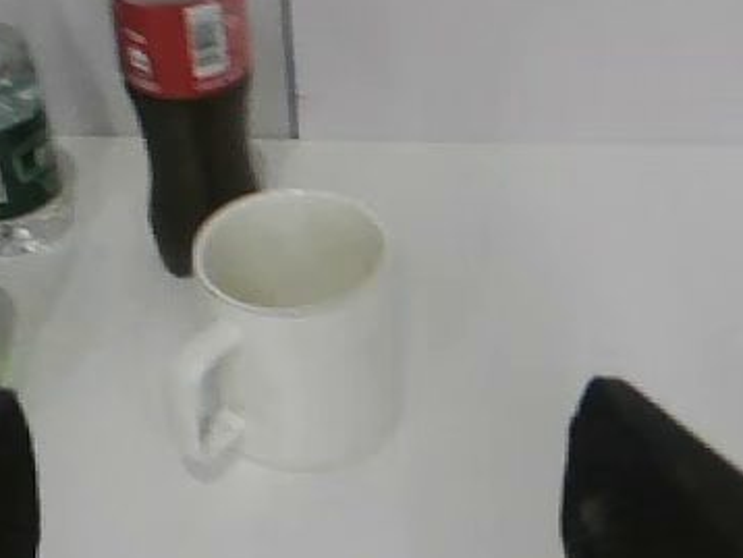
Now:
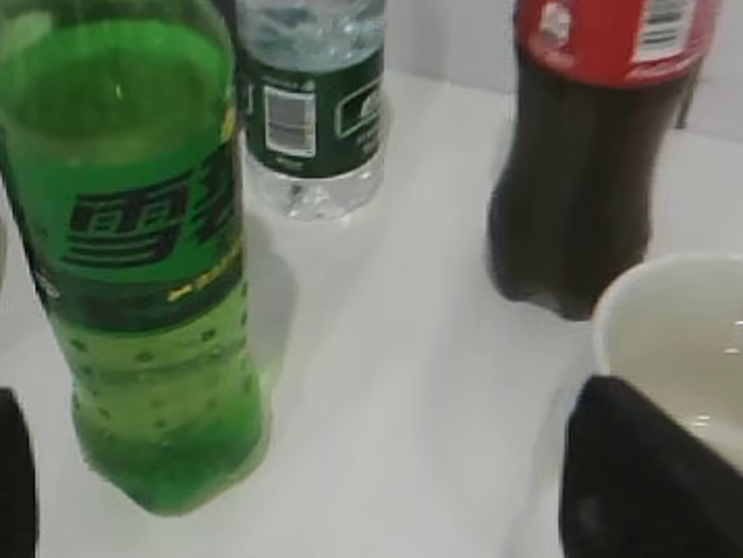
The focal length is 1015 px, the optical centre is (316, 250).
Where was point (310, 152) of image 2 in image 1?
[2, 198]
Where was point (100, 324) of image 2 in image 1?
out of view
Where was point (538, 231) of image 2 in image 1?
[181, 216]
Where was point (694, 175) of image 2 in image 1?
[306, 166]
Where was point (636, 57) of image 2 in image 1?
[197, 73]
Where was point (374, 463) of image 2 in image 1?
[85, 399]
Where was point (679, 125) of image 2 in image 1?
[293, 136]
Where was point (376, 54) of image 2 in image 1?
[38, 116]
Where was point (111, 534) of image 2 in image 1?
out of view
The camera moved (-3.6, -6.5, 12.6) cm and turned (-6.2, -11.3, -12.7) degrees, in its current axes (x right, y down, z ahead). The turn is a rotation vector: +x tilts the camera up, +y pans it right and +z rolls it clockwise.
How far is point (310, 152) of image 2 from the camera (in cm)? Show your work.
In image 1: (2, 198)
Lens distortion: small
Corrected for the turn = (2, 198) rotated by (6.2, 11.3, 12.7) degrees = (237, 47)
Parallax in y = 47 - 152 = -105 px
Pixels from centre = 47 - 250 = -203 px
Depth = (focal length * move down - pixels from centre * move ahead) / parallax = (1015 * (-6.5) - (-203) * 12.6) / (-105) = (-6597.5 - (-2557.8)) / (-105) = -4039.7 / (-105) = 38.5 cm
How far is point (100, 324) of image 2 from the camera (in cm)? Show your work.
In image 1: out of view, so can't triangulate
Depth ≈ 25.8 cm
